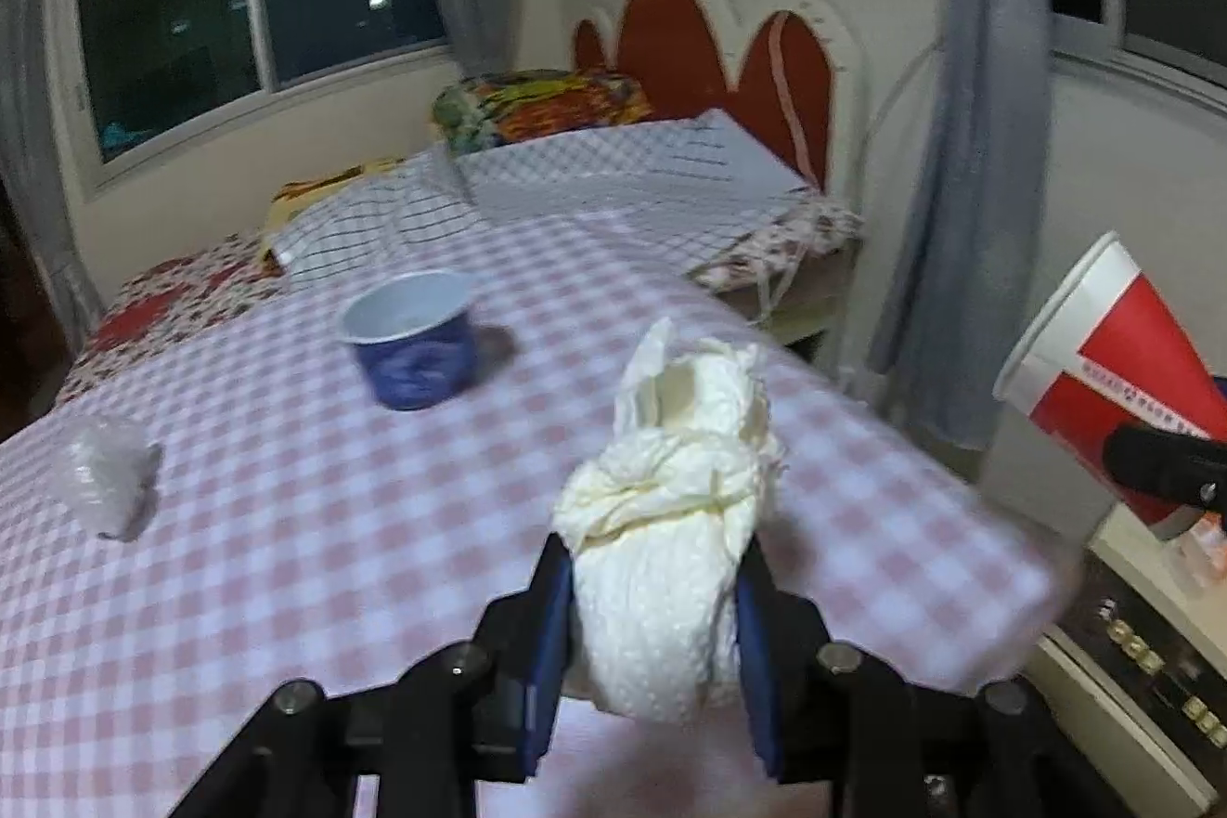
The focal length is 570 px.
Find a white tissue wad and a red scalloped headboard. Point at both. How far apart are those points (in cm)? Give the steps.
White tissue wad: pixel (656, 521), depth ≈ 10.6 cm
Red scalloped headboard: pixel (666, 44), depth ≈ 135.9 cm
Offset in the image plane ≈ 103.5 cm
Depth offset = 135.9 - 10.6 = 125.3 cm
Total distance = √(offset in the image plane² + depth offset²) = √(103.5² + 125.3²) = 162.5 cm
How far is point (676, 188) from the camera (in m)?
1.284
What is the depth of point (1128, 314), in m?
0.116
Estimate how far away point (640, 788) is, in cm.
14.0
